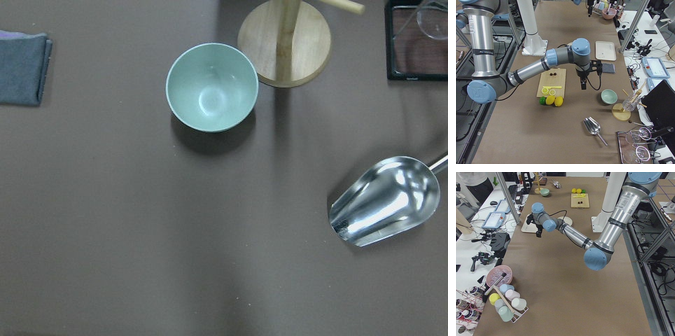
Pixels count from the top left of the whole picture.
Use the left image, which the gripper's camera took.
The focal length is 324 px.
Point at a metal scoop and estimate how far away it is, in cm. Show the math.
Pixel: (382, 202)
Opposite edges: (378, 162), (405, 230)
Span in the image = √((405 - 378)² + (230 - 162)²) = 73 px
Actual span ≈ 10.0 cm
Depth = focal length × actual span / span in the image = 324 × 10.0 / 73 = 44.4 cm
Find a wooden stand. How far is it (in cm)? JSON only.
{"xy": [283, 42], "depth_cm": 50.5}
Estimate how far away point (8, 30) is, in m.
0.569
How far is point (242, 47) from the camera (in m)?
0.523
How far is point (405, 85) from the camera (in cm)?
50.1
